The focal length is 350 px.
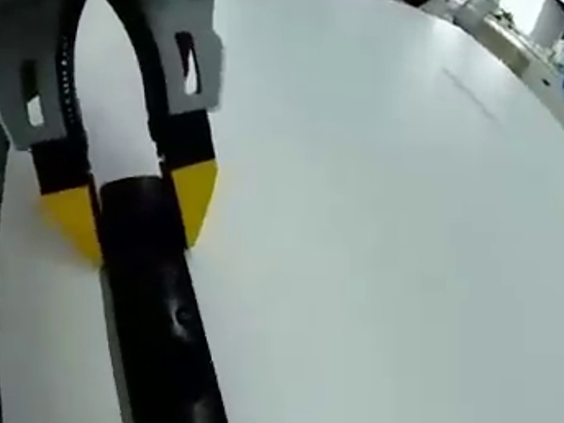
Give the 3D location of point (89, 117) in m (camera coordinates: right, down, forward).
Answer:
(-0.134, -0.076, 0.220)

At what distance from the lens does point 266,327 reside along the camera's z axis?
159 millimetres

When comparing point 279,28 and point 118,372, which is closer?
point 118,372

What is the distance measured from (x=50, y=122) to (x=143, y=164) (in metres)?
0.093

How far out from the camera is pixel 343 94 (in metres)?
0.320

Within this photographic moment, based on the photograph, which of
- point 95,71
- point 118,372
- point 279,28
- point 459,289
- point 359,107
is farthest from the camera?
point 279,28

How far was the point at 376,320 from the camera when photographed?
0.179 meters

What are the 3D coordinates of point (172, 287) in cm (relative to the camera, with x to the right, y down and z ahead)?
(-4.7, 3.3, 14.2)

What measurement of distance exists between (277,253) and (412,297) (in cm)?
8.7

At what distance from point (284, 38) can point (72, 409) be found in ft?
1.347

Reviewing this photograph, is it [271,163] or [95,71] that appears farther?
[95,71]

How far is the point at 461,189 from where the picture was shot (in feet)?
0.933

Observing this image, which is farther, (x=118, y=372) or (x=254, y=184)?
(x=254, y=184)

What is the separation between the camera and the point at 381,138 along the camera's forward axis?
28.8cm

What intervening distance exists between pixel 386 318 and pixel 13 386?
0.635 feet

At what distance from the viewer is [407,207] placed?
243mm

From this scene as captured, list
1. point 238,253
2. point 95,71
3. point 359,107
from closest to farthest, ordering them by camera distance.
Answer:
point 238,253
point 95,71
point 359,107

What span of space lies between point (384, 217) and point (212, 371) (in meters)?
0.152

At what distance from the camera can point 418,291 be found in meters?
0.200

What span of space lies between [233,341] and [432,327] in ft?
0.396

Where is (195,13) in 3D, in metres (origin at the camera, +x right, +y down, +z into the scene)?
(-0.027, -0.080, 0.119)

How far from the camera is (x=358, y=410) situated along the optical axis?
146 millimetres

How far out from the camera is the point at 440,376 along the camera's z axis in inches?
6.67
